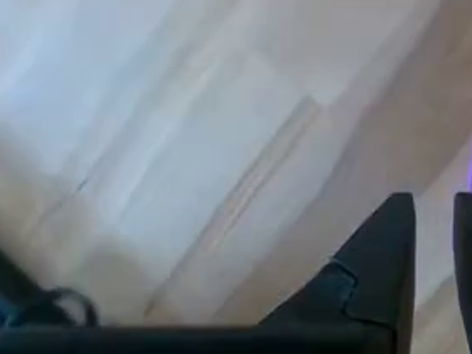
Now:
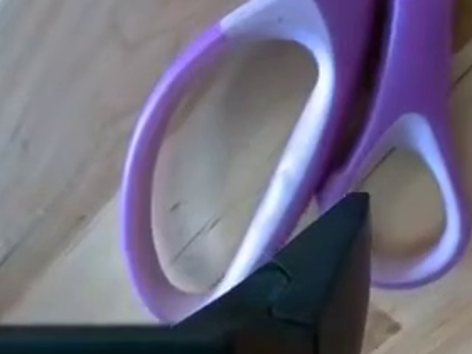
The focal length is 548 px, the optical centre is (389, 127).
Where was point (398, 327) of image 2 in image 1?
out of view
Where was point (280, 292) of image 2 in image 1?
on the gripper
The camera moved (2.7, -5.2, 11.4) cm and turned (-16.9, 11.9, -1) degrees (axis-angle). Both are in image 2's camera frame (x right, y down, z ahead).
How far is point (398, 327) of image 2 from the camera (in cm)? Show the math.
Match in image 1: out of view, so can't triangulate
Estimated depth ≈ 14.4 cm
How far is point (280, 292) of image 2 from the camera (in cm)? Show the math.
Match in image 1: it moves with the camera, so can't triangulate
Estimated depth ≈ 6.7 cm
